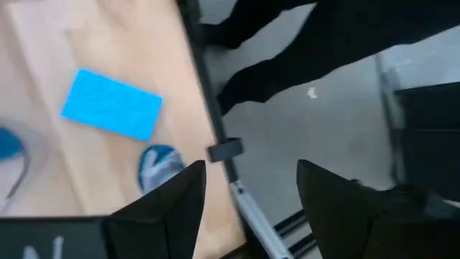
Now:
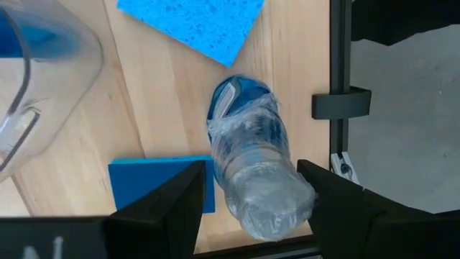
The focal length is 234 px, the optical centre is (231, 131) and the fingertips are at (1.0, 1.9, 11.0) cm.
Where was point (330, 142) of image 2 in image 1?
[227, 175]
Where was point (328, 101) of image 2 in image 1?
[218, 149]
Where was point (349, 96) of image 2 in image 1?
[228, 144]
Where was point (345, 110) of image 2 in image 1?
[229, 152]
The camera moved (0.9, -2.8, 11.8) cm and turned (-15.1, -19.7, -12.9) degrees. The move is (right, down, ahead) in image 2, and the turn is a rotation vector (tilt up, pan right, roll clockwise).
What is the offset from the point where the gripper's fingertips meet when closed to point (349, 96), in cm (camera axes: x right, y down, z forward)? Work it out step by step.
Same point in image 1: (228, 144)
Lens distortion: small
Without the rotation = (228, 144) rotated by (15.1, 19.7, 12.9) degrees = (316, 89)
Disparity in x = 316 - 349 = -33 px
Pixels from centre = 316 - 231 = 85 px
Depth = (focal length * move right - pixels from centre * move ahead) / disparity = (234 * 0.9 - 85 * 11.8) / (-33) = (210.6 - 1003) / (-33) = -792.4 / (-33) = 24.0 cm
Right of the camera = (x - centre x) * depth / focal length = (349 - 231) * 24.0 / 234 = 12.1 cm
Down from the camera = (y - centre y) * depth / focal length = (96 - 131) * 24.0 / 234 = -3.6 cm
From the fingertips = (right, down, depth) - fingertips = (12.1, -3.6, 24.0) - (1.0, 1.9, 11.0) = (11.1, -5.5, 13.0) cm
Between the fingers? no
